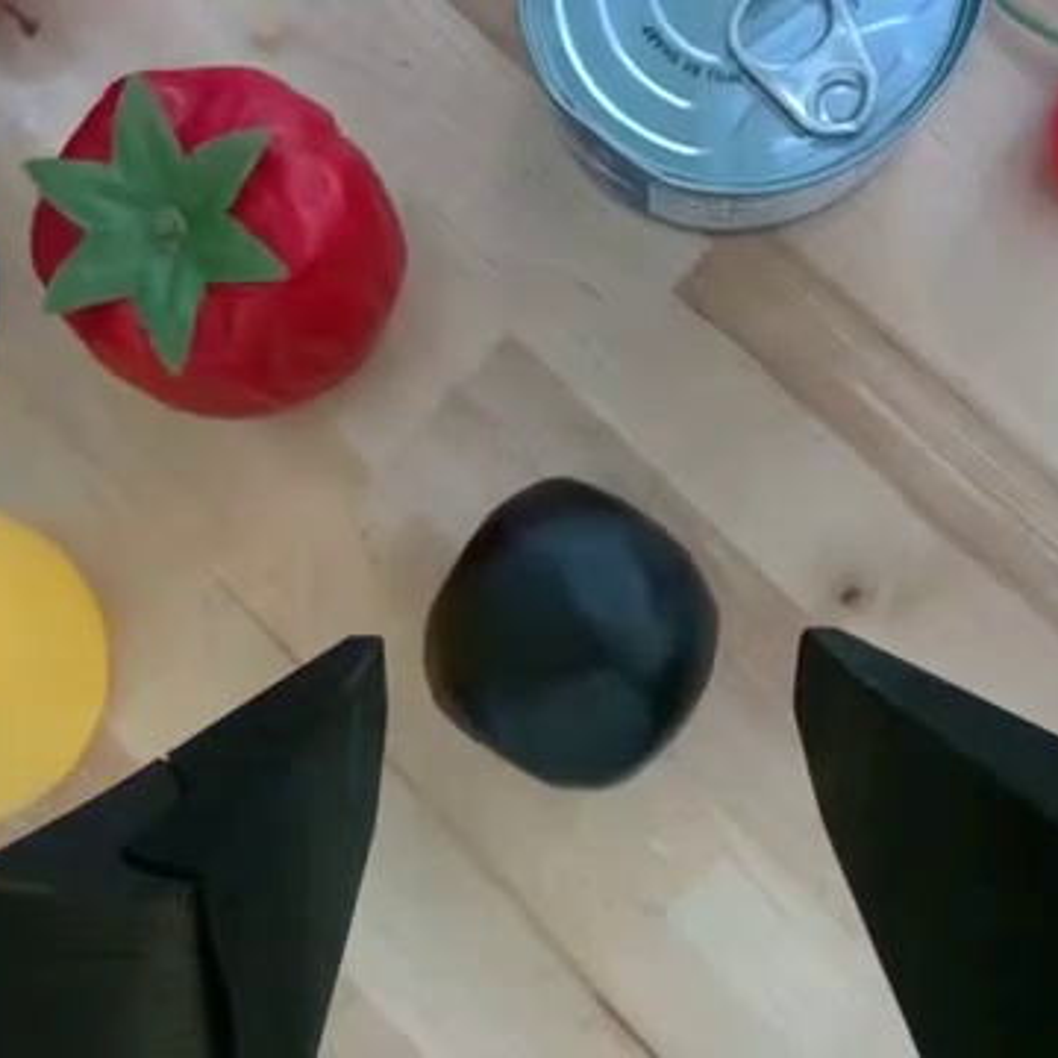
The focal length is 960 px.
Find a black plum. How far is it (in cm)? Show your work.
Pixel: (571, 630)
Edge pixels: (493, 752), (654, 521)
Apparent span = sqrt((654 - 493)^2 + (752 - 521)^2) = 282 px
Real span: about 4.9 cm
Distance from the camera = focal length * real span / apparent span = 960 * 4.9 / 282 = 16.7 cm
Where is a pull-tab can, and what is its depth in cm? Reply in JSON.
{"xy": [753, 86], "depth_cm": 17.4}
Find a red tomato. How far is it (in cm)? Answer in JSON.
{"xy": [216, 239], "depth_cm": 15.8}
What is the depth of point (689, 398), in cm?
20.8
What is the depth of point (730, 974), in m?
0.210
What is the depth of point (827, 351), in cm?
20.4
